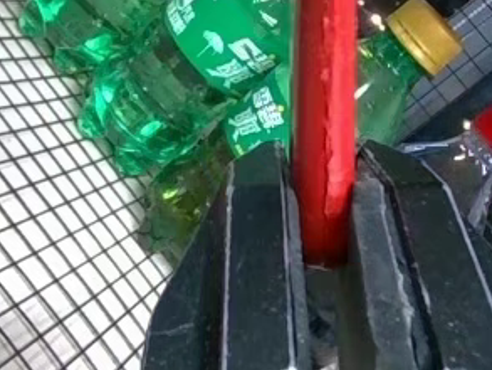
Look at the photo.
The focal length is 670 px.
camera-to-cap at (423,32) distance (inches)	11
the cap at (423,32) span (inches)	1
